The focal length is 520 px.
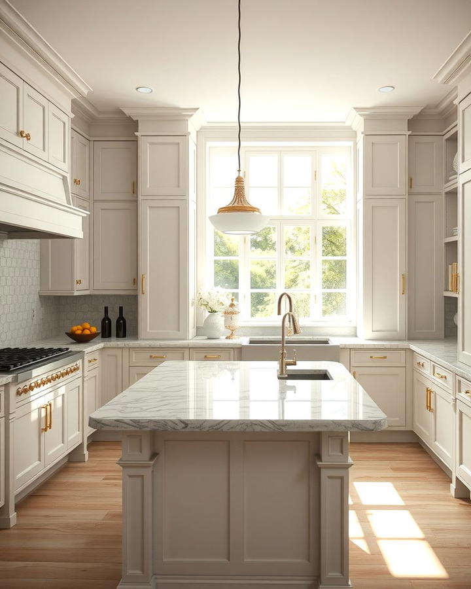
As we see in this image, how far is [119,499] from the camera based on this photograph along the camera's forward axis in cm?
346

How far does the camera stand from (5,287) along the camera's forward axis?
4.13 metres

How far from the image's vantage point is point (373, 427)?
6.51 feet

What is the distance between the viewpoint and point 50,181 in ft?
12.3

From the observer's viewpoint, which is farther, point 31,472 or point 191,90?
point 191,90

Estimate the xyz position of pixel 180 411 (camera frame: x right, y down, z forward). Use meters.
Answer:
(-0.23, 0.48, 2.13)

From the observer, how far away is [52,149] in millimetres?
3875

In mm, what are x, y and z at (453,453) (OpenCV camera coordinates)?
(1473, 1076, 3541)

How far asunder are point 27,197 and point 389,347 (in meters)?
3.19

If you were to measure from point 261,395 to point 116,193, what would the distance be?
10.5ft

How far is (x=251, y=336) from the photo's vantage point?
5.20 meters

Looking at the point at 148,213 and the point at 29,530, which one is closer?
the point at 29,530

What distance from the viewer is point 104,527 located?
3.05m

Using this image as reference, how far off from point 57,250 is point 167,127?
59.2 inches

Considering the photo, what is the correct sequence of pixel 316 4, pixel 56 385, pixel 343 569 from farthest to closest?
pixel 56 385 → pixel 316 4 → pixel 343 569

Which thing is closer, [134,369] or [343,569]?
[343,569]

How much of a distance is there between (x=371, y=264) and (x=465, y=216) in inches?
55.6

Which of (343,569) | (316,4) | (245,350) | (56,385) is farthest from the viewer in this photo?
(245,350)

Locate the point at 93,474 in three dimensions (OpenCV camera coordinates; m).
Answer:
(-1.07, 1.36, 3.96)

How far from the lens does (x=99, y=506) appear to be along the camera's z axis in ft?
11.0

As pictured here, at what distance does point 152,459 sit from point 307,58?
9.59ft

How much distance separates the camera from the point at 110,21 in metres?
3.19

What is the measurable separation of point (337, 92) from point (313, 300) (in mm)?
1995
